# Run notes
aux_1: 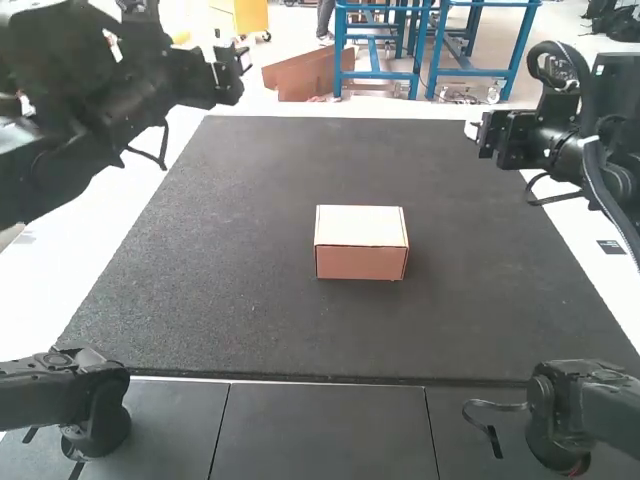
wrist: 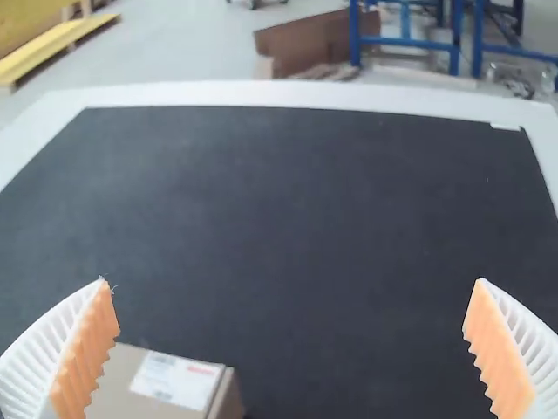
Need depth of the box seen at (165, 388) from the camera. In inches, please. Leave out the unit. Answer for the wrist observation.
14.1

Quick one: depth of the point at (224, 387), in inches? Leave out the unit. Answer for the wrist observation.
14.2

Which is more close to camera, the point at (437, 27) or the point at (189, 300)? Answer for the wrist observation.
point at (189, 300)

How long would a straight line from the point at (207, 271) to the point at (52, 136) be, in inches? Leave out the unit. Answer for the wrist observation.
23.9

